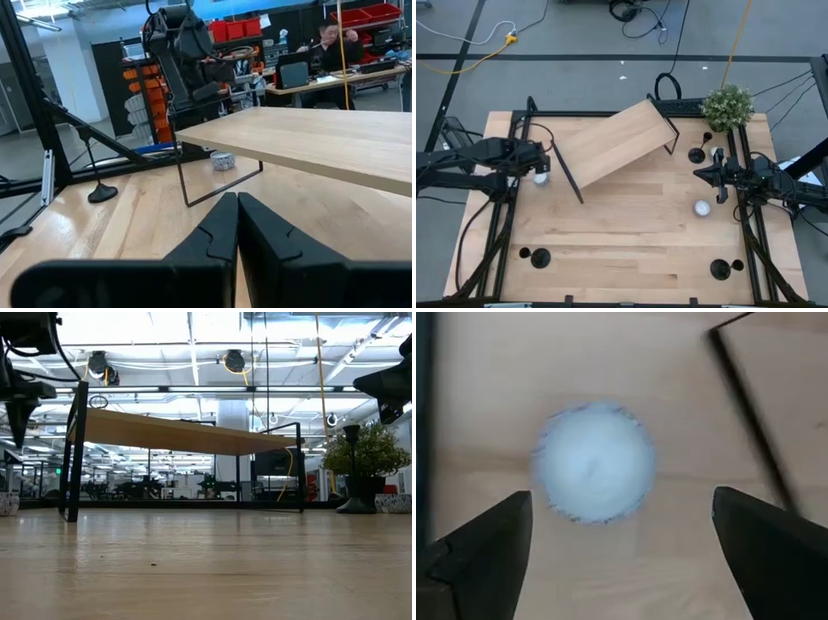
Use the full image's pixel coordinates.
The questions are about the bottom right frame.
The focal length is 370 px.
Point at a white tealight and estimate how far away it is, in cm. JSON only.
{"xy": [595, 461], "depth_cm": 17.7}
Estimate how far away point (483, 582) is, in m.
0.07
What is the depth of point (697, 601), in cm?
22.3
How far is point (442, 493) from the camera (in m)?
0.20
